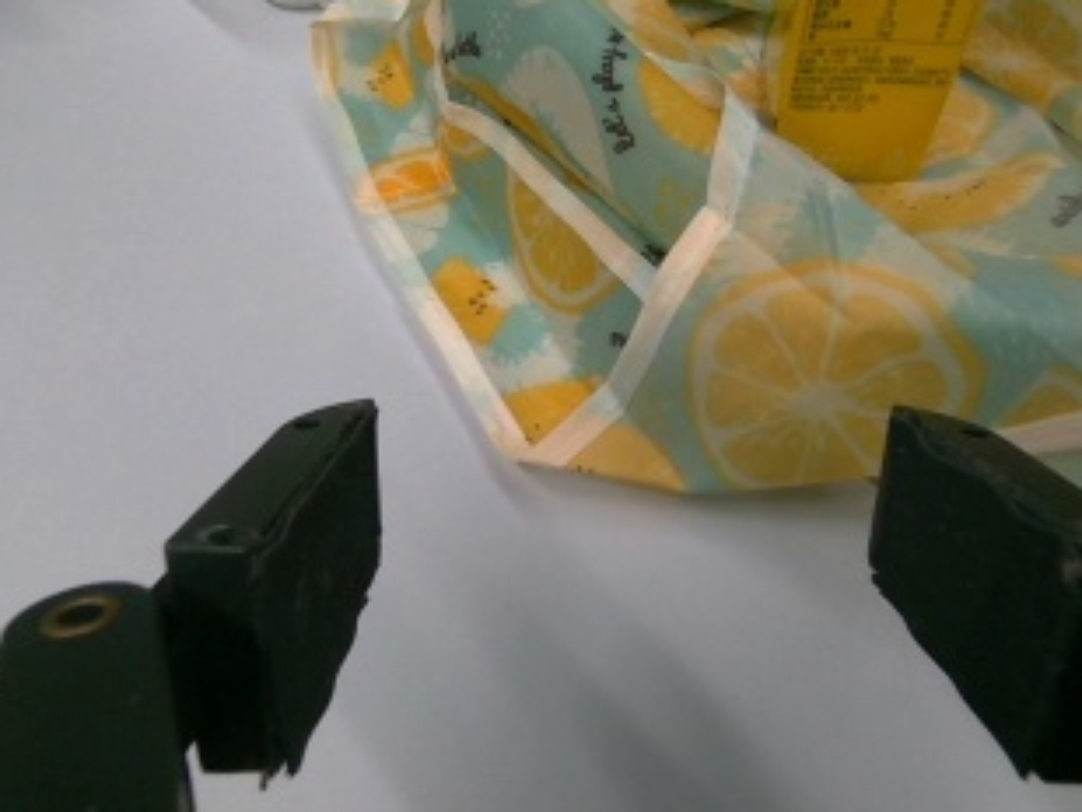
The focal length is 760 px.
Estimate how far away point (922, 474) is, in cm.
8.7
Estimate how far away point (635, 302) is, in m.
0.162
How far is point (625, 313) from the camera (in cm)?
16.5
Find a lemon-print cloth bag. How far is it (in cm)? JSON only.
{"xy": [691, 302], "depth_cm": 14.1}
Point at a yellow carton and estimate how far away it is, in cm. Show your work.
Pixel: (880, 22)
Edge pixels: (788, 36), (952, 86)
Apparent size = sqrt((952 - 788)^2 + (86 - 36)^2) = 171 px
Real size ≈ 4.3 cm
Distance = focal length * real size / apparent size = 760 * 4.3 / 171 = 19.1 cm
